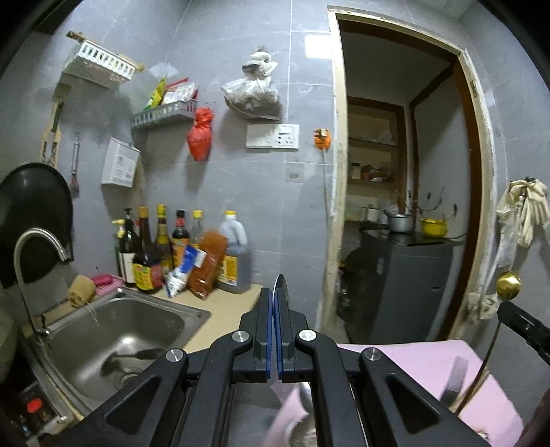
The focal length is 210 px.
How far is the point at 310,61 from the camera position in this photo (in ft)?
1.81

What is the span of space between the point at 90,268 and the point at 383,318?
4.575 ft

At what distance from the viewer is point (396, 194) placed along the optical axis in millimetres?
1718

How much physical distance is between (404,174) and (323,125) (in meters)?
1.47

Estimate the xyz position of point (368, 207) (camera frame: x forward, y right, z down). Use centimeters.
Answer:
(181.3, 89.9, -29.6)

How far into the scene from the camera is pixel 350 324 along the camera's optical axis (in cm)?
150.7

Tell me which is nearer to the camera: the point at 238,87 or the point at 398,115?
the point at 238,87

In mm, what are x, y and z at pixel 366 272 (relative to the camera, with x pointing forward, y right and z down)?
(1291, 630, 217)

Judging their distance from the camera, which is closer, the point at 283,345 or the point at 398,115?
the point at 283,345

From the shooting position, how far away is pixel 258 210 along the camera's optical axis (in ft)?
2.25

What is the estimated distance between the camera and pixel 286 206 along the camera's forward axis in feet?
2.19

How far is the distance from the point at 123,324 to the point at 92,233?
314 mm

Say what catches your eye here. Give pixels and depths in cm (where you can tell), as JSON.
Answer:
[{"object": "pink cloth", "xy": [429, 358], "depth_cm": 32.1}, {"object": "steel sink", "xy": [116, 337], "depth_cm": 46.6}, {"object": "open doorway", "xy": [406, 171], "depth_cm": 159.6}, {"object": "blurred fork", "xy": [453, 382]}, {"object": "red bag", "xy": [200, 134], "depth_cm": 59.5}, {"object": "curved tap", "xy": [39, 232]}]

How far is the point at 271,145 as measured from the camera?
632mm

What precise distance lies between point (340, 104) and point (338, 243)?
479mm

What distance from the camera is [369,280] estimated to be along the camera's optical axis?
1.24 metres

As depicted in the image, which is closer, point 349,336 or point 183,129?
point 183,129

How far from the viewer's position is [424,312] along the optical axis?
1.00 metres
